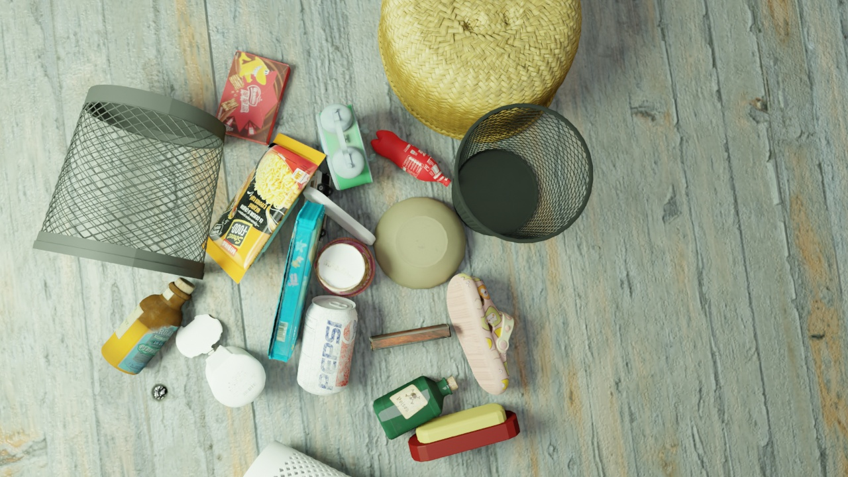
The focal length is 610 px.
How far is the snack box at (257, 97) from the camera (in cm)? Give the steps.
Opposite edges: (263, 57), (240, 138)
Physical span across the line of sight ≈ 13.5 cm
Apparent span = √((263 − 240)² + (138 − 57)²) = 84 px
Distance = focal length × physical span / apparent span = 610 × 13.5 / 84 = 98.0 cm
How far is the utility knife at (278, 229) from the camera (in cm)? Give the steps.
Opposite edges: (298, 198), (255, 262)
Physical span across the line of sight ≈ 12.2 cm
Apparent span = √((298 − 255)² + (262 − 198)²) = 77 px
Distance = focal length × physical span / apparent span = 610 × 12.2 / 77 = 96.6 cm
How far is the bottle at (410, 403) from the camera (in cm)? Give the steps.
Opposite edges: (379, 422), (456, 383)
Physical span across the line of sight ≈ 13.6 cm
Apparent span = √((456 − 379)² + (422 − 383)²) = 86 px
Distance = focal length × physical span / apparent span = 610 × 13.6 / 86 = 96.5 cm
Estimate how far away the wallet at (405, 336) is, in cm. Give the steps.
Opposite edges: (370, 344), (450, 330)
Physical span across the line of sight ≈ 12.6 cm
Apparent span = √((450 − 370)² + (344 − 330)²) = 81 px
Distance = focal length × physical span / apparent span = 610 × 12.6 / 81 = 94.9 cm
